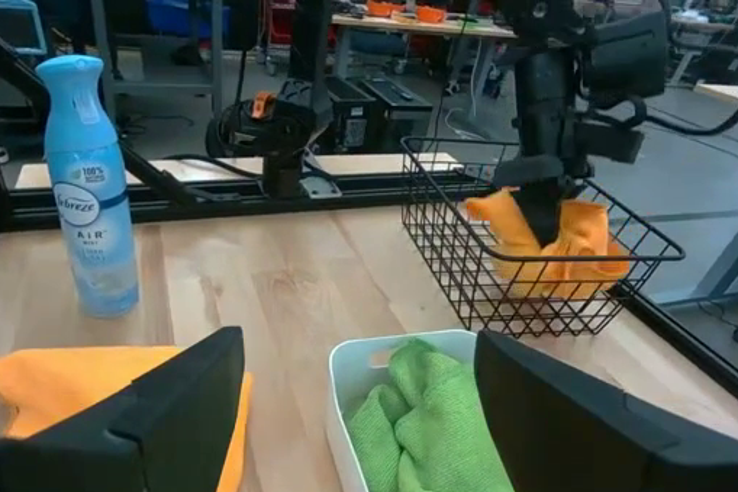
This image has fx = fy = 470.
Which side edge of the image, left or right, would the cloth at 52,382 reach if pushed sideways along the longest route out?
right

If the blue spray bottle at 81,150 is the target, is a rightward correction in the camera view the wrong move?
yes

Should someone who says the blue spray bottle at 81,150 appears left of the gripper in the wrist camera view be corrected?
no

